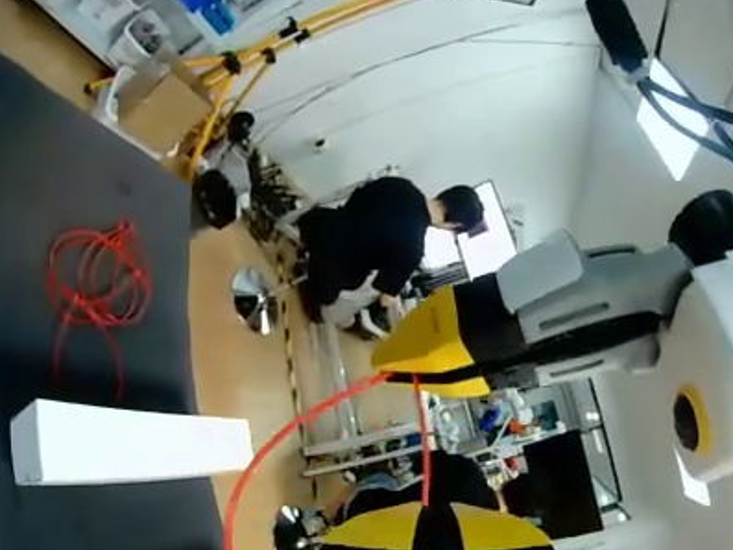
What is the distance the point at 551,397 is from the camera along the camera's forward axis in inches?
216.07

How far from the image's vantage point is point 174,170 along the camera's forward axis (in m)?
1.669

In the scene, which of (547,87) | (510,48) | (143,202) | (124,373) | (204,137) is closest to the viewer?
(124,373)

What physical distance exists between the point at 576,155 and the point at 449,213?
103.46 inches

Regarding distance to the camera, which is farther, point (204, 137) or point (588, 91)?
point (588, 91)

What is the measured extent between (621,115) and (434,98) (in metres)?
1.441

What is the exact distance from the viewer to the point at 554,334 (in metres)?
0.133

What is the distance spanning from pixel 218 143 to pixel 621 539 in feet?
17.822

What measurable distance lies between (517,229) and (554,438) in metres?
3.241

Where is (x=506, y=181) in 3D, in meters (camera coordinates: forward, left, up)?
(3.738, -1.390, 0.992)

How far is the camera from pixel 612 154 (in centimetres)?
279.6

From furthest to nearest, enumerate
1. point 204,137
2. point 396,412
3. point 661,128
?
point 396,412 > point 661,128 > point 204,137

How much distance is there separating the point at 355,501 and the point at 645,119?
2818 mm

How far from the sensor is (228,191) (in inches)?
65.93

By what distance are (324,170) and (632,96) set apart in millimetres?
2416

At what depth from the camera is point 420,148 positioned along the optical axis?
3.110m

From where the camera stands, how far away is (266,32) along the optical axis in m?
1.611

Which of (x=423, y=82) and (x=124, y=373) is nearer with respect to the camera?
(x=124, y=373)

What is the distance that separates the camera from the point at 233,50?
58.92 inches

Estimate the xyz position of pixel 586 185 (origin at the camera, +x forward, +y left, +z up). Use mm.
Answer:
(3763, -2366, 1085)

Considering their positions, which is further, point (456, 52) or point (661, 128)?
point (456, 52)

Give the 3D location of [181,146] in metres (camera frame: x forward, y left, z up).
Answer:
(1.734, 0.942, 0.664)

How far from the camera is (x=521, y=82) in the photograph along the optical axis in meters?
2.522
